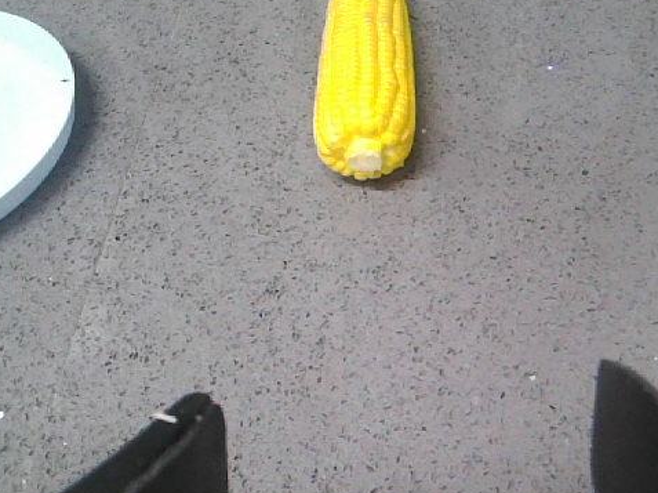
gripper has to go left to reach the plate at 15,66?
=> Yes
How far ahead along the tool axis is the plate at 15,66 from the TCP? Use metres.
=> Roughly 0.303 metres ahead of the tips.
